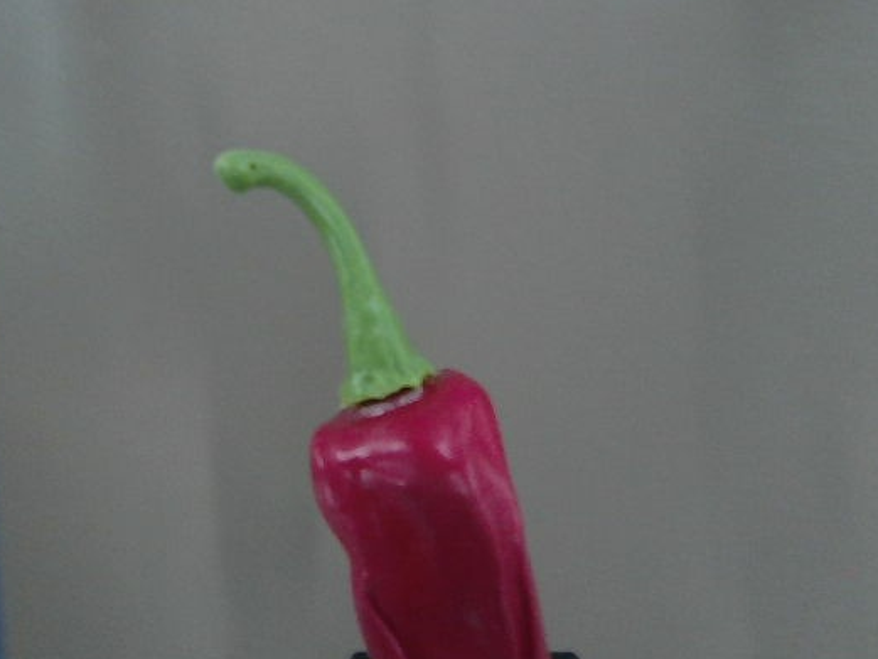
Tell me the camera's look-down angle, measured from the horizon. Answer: approximately 87 degrees
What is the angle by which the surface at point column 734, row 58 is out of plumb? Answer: approximately 90 degrees
